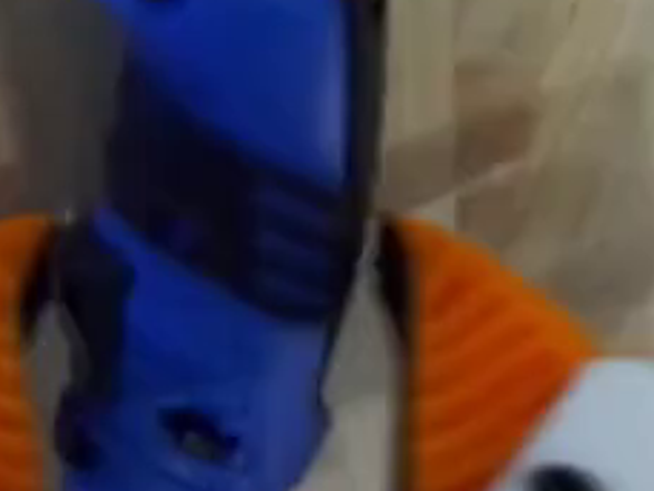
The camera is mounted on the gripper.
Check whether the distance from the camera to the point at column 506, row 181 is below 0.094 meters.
no

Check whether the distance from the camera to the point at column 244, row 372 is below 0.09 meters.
no

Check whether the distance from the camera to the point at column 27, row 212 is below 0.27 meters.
yes

